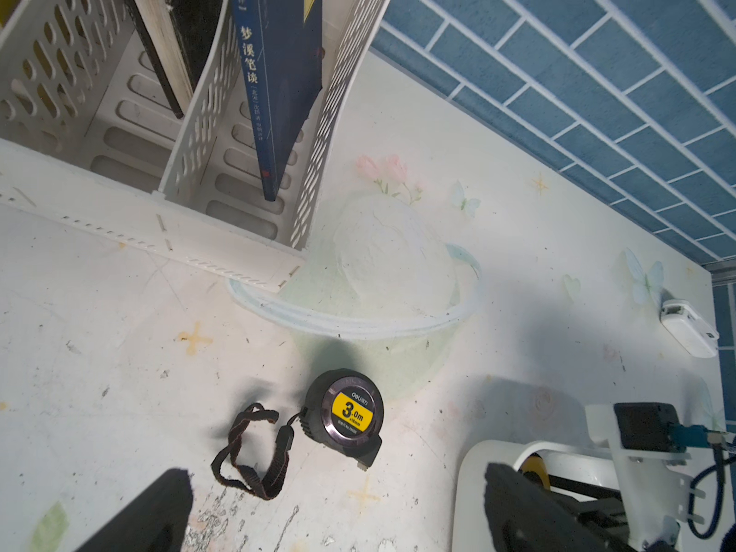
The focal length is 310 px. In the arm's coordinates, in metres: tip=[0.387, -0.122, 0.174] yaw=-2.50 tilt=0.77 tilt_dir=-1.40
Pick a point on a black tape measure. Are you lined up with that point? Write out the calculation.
Black tape measure: pixel (342, 412)
Going straight down, the gripper lands at: (255, 407)
Offset right in the image ≈ 0.058 m
Offset up in the image ≈ -0.004 m
Image right, in the arm's axes = (cos(yaw), sin(yaw)) = (cos(-2.50), sin(-2.50)) = (-0.801, -0.598)
Image up, in the arm's axes = (-sin(yaw), cos(yaw)) = (0.598, -0.801)
Move = offset right × image right + offset up × image up = 0.058 × (-0.801, -0.598) + (-0.004) × (0.598, -0.801) = (-0.049, -0.031) m
Target = tip + move = (0.387, -0.122) + (-0.049, -0.031) = (0.338, -0.153) m
Length of the move = √((-0.049)² + (-0.031)²) = 0.058 m
Lined up (within 0.02 m)? 0.058 ≥ 0.02, so no
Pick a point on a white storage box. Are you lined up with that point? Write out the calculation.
White storage box: pixel (148, 179)
Going straight down, the gripper lands at: (255, 407)
Offset right in the image ≈ -0.086 m
Offset up in the image ≈ 0.159 m
Image right, in the arm's axes = (cos(yaw), sin(yaw)) = (cos(-2.50), sin(-2.50)) = (-0.801, -0.598)
Image up, in the arm's axes = (-sin(yaw), cos(yaw)) = (0.598, -0.801)
Move = offset right × image right + offset up × image up = -0.086 × (-0.801, -0.598) + 0.159 × (0.598, -0.801) = (0.164, -0.076) m
Target = tip + move = (0.387, -0.122) + (0.164, -0.076) = (0.551, -0.198) m
Length of the move = √(0.164² + (-0.076)²) = 0.181 m
Lined up (within 0.02 m)? 0.181 ≥ 0.02, so no
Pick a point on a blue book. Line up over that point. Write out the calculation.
Blue book: pixel (277, 25)
Going straight down, the gripper lands at: (255, 407)
Offset right in the image ≈ -0.017 m, ignoring height (the point only appears right of the landing spot because of the viewpoint)
Offset up in the image ≈ 0.188 m
Image right, in the arm's axes = (cos(yaw), sin(yaw)) = (cos(-2.50), sin(-2.50)) = (-0.801, -0.598)
Image up, in the arm's axes = (-sin(yaw), cos(yaw)) = (0.598, -0.801)
Move = offset right × image right + offset up × image up = -0.017 × (-0.801, -0.598) + 0.188 × (0.598, -0.801) = (0.126, -0.140) m
Target = tip + move = (0.387, -0.122) + (0.126, -0.140) = (0.513, -0.262) m
Length of the move = √(0.126² + (-0.140)²) = 0.188 m
Lined up to begin with (within 0.02 m)? 0.188 ≥ 0.02, so no
